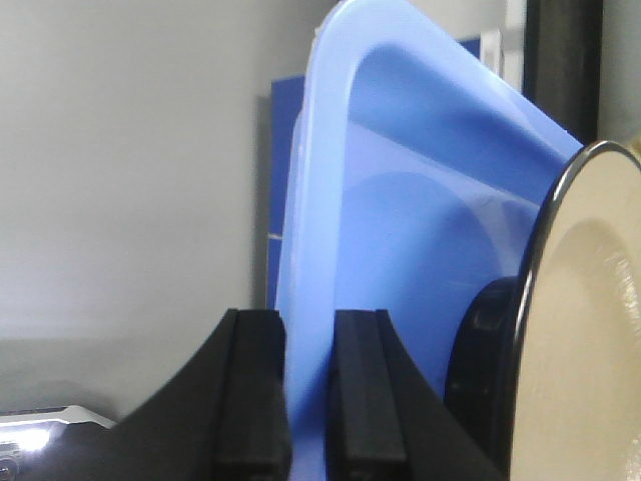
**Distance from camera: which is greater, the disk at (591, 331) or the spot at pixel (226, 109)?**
The spot at pixel (226, 109)

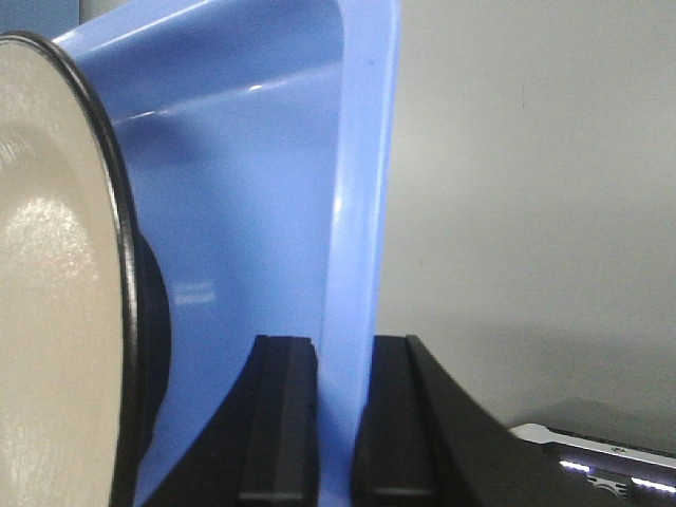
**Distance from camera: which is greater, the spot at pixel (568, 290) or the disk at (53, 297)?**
The spot at pixel (568, 290)

